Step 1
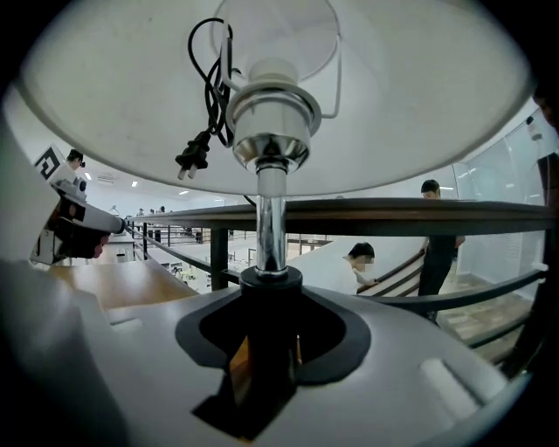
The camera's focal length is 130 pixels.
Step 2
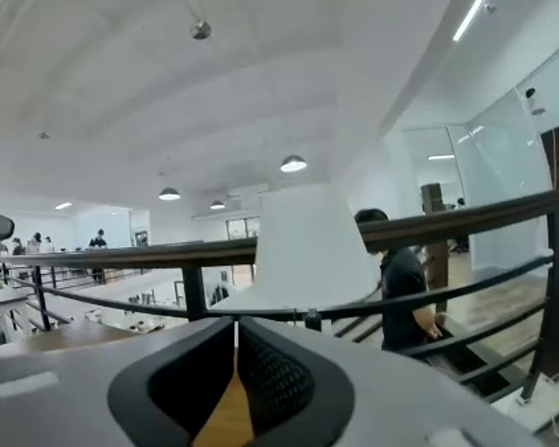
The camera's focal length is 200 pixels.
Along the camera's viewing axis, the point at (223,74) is 2.76 metres out.
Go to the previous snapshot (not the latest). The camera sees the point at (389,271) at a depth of 1.35 metres.
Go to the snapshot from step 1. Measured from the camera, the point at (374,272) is 1.44 metres away.
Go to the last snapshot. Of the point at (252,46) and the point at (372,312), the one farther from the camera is the point at (252,46).
